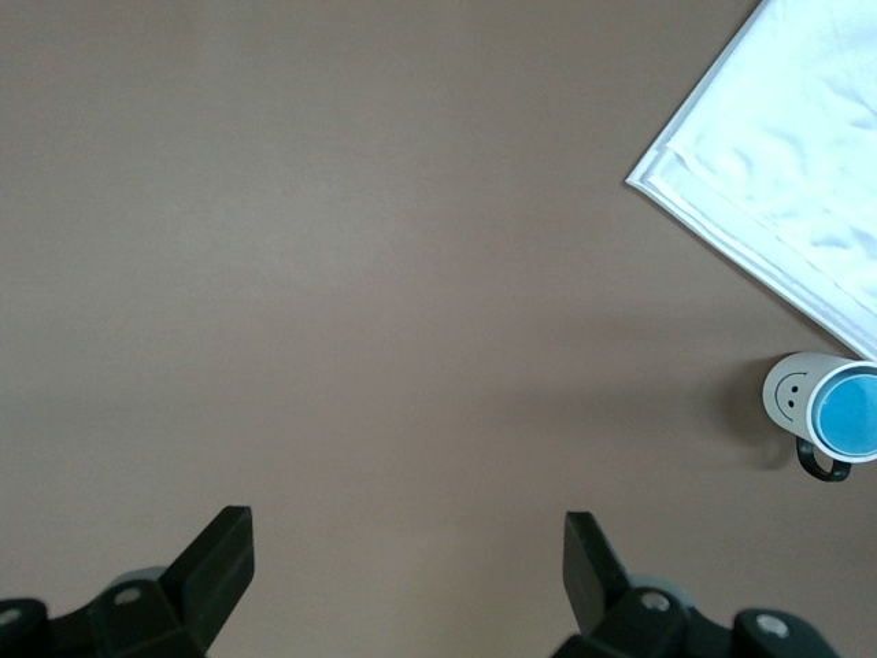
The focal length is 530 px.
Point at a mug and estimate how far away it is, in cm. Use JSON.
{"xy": [820, 396], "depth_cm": 50.5}
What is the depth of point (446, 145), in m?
0.555
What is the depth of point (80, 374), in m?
0.592
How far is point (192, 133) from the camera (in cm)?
56.2
